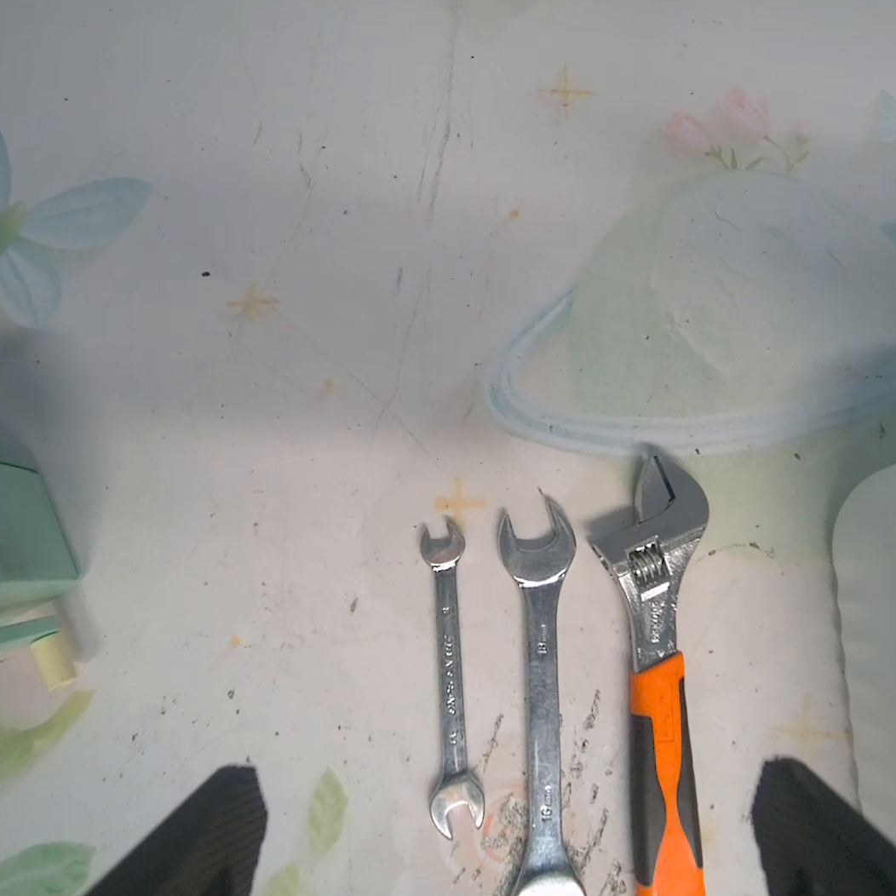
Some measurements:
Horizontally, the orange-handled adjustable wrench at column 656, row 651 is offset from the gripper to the right.
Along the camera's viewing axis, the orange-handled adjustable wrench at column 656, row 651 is 25 centimeters out.
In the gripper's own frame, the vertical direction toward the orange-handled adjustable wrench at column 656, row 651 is down.
